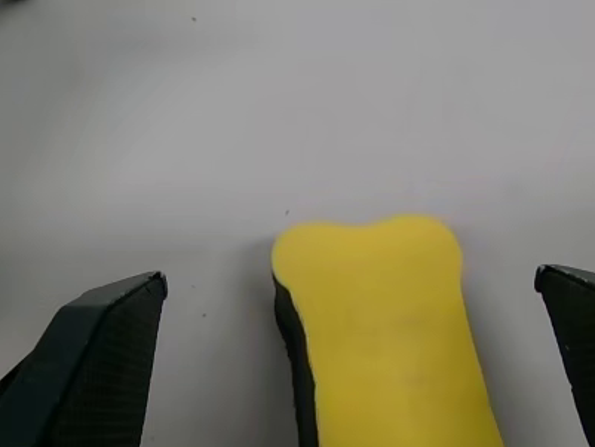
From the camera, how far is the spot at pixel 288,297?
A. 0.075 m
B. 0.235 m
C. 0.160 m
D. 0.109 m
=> D.
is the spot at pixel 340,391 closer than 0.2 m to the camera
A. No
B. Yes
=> B.
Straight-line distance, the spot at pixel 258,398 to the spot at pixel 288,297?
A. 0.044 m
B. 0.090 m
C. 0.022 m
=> C.
